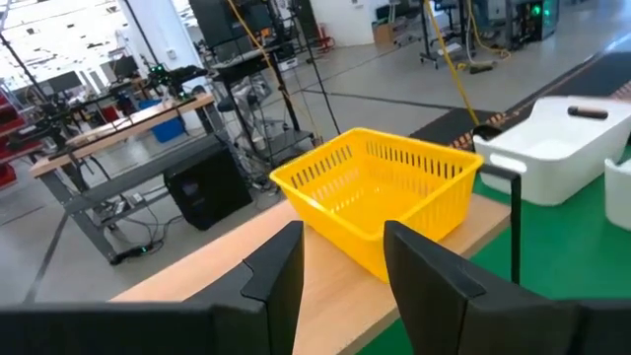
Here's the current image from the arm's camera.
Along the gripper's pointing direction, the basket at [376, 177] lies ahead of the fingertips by 22.6 centimetres.
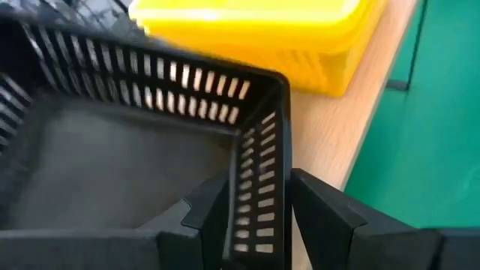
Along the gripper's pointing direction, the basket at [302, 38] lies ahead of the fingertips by 2.0 centimetres.
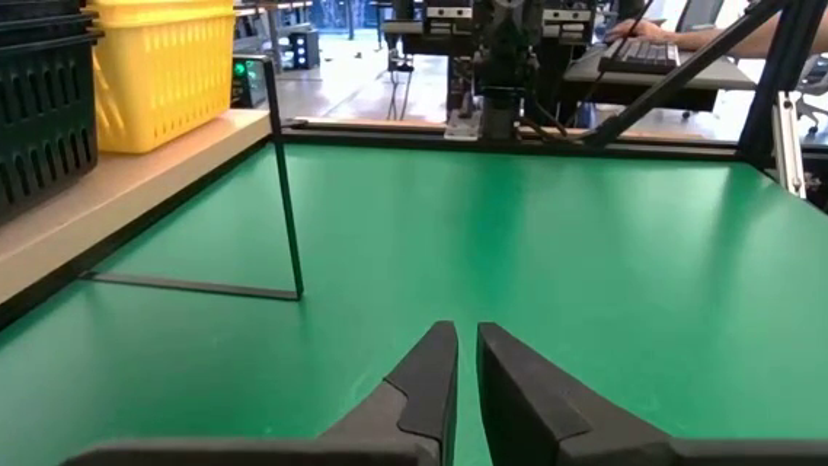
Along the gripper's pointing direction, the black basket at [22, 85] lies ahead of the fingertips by 7.6 centimetres.
